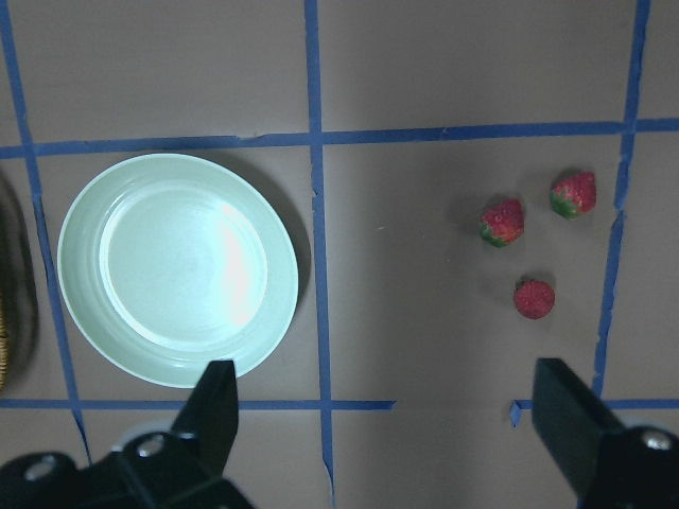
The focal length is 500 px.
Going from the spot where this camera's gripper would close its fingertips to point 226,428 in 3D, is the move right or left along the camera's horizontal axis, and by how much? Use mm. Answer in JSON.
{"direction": "left", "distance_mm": 44}

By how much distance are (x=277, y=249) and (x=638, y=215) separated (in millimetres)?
287

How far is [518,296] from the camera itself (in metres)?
0.396

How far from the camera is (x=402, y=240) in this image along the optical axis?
0.406 metres

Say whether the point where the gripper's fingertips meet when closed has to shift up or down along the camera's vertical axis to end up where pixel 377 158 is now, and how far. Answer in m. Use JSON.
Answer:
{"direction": "up", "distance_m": 0.113}

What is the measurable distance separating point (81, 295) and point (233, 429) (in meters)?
0.334

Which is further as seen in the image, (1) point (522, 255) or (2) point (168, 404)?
(2) point (168, 404)

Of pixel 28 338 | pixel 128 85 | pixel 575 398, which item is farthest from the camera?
pixel 28 338

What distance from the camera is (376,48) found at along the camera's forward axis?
37.0cm

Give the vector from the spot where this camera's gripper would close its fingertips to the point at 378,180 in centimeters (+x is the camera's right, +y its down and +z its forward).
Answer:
(1.3, -9.6, 23.6)

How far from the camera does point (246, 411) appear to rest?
18.00 inches

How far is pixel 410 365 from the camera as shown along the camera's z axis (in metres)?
0.435

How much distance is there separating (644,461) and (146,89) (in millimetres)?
400

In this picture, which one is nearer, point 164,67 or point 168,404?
point 164,67

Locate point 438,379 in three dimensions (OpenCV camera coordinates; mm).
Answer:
(80, 111, 437)

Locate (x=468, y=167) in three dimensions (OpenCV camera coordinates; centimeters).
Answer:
(9.5, -6.8, 38.8)

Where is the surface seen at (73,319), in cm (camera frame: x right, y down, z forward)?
(-24.5, 5.9, 44.3)

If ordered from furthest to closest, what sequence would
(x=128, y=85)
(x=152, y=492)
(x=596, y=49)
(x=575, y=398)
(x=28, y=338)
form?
(x=28, y=338) → (x=128, y=85) → (x=596, y=49) → (x=575, y=398) → (x=152, y=492)

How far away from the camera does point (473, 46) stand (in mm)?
366

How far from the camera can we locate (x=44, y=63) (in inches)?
15.26

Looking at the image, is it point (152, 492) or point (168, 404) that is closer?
point (152, 492)

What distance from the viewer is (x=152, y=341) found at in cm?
43.0

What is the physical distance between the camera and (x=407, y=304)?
0.421 m

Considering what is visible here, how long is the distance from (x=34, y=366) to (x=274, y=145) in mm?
307

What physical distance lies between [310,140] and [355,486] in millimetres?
323

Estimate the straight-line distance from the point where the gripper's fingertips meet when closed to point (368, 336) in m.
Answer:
0.273

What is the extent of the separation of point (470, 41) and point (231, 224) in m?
0.230
